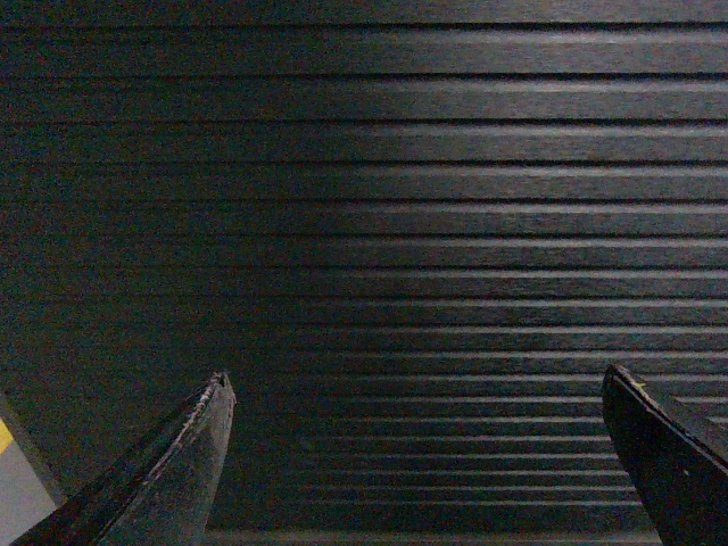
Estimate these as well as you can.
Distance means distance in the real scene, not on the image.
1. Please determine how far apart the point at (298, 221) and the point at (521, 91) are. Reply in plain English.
The segment joining the point at (298, 221) and the point at (521, 91) has a length of 14.3cm.
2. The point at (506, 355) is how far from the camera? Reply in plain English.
Measured from the camera, the point at (506, 355) is 33.1cm away.
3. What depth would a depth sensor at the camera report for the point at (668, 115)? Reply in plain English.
The distance from the camera to the point at (668, 115) comes out to 24.5cm.
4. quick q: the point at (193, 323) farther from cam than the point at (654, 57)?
yes
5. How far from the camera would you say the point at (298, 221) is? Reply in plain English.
In camera coordinates, the point at (298, 221) has a depth of 27.7cm.
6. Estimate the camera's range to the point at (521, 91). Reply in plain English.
The camera depth at the point at (521, 91) is 24.0cm.
